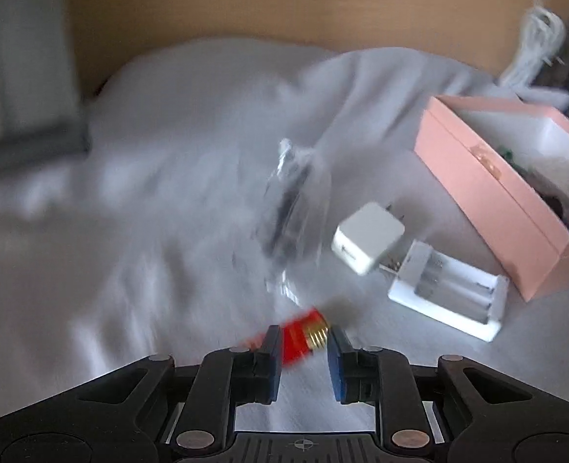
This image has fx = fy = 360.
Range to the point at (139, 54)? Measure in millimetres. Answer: 302 millimetres
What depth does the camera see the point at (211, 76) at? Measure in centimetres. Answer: 27.6 centimetres
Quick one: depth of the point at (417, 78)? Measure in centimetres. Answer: 34.0 centimetres
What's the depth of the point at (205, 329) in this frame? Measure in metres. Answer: 0.205 metres
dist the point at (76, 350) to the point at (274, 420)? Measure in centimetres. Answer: 12.4 centimetres
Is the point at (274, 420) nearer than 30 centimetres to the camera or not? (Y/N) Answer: Y
